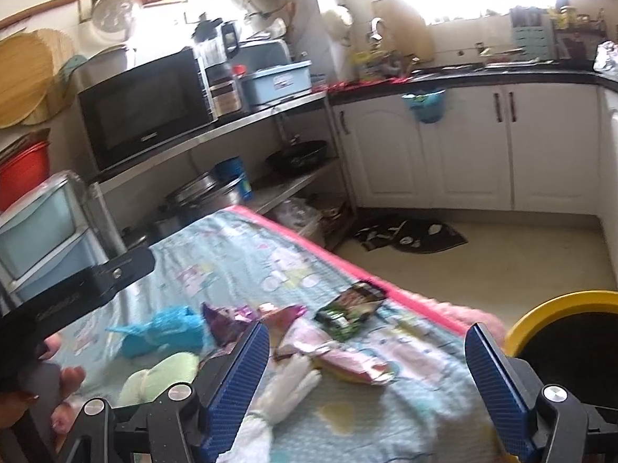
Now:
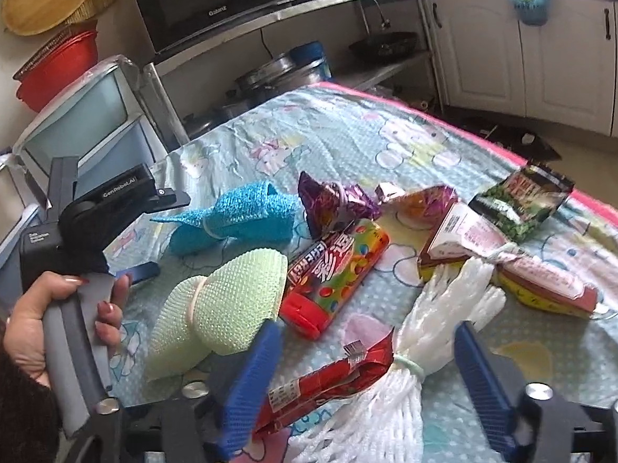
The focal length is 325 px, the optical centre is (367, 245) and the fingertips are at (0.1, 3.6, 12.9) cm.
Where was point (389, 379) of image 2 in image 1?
[246, 423]
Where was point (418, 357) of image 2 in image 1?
[267, 412]
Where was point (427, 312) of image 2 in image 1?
[272, 387]
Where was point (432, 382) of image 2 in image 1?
[281, 427]
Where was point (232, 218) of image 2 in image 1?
[164, 331]
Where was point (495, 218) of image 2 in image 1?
[329, 324]
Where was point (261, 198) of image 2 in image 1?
[182, 318]
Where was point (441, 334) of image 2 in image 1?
[277, 398]
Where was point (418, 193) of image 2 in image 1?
[282, 311]
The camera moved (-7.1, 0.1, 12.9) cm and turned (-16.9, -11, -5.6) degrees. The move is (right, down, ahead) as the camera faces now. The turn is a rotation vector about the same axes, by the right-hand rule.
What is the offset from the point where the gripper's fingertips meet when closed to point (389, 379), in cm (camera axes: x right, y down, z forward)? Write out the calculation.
In image 1: (246, 423)
Lens distortion: too large to triangulate
Depth by eye ≈ 14.4 cm
Right of the camera ≈ 1.1 cm
Down from the camera ≈ 6.3 cm
Offset = (right, down, depth) - fingertips = (1.1, 6.3, 14.4) - (0.1, 3.6, 12.9) = (1.0, 2.7, 1.5) cm
Is that point where the fingertips would close? no
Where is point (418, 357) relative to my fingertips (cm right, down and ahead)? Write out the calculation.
In image 1: (267, 412)
Lens distortion: too large to triangulate
Depth by eye ≈ 15.4 cm
Right of the camera ≈ 2.5 cm
Down from the camera ≈ 5.6 cm
Offset = (right, down, depth) - fingertips = (2.5, 5.6, 15.4) - (0.1, 3.6, 12.9) = (2.4, 2.0, 2.5) cm
Is that point where the fingertips would close? no
